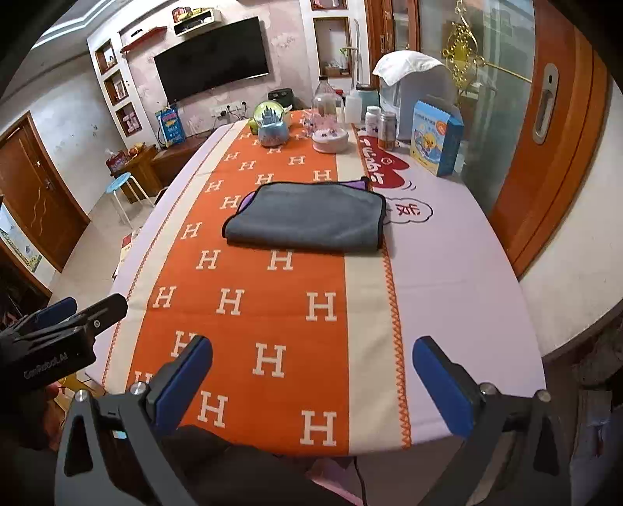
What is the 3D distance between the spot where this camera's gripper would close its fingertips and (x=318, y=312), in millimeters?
218

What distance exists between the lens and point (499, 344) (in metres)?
0.270

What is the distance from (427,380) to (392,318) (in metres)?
0.240

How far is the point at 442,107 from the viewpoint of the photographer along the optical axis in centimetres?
40.9

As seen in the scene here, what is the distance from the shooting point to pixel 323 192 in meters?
0.492

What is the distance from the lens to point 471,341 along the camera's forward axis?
0.931 feet

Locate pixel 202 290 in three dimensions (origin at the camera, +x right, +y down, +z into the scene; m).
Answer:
(-0.197, 0.041, 0.393)

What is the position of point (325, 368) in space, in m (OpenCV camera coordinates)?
(0.018, 0.134, 0.295)

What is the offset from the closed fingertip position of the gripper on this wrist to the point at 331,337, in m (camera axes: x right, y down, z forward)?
(0.026, 0.061, 0.191)

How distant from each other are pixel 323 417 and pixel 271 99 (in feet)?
7.381

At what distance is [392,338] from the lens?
1.010ft

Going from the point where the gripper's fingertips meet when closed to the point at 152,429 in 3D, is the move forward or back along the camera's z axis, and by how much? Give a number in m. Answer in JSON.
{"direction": "back", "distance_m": 0.080}

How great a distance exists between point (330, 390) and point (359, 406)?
0.143 feet

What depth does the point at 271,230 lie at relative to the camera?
1.393ft

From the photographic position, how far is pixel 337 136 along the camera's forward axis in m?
0.599

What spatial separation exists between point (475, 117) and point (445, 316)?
0.711 metres

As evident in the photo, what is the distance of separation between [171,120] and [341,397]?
110.96 inches

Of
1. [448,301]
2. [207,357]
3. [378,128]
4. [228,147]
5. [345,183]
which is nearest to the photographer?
[207,357]

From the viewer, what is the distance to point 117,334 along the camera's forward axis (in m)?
0.350

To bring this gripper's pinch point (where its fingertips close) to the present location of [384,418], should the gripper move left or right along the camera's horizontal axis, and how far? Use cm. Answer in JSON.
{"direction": "right", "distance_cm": 8.8}

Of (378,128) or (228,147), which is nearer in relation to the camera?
(378,128)

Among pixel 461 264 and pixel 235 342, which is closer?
pixel 235 342

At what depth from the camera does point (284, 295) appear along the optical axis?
1.213ft

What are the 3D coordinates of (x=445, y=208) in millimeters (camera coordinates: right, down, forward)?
(293, -130, 454)

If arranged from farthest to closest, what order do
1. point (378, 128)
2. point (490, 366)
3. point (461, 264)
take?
1. point (378, 128)
2. point (461, 264)
3. point (490, 366)

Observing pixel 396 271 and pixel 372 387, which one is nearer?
pixel 372 387

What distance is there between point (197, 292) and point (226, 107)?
91.89 inches
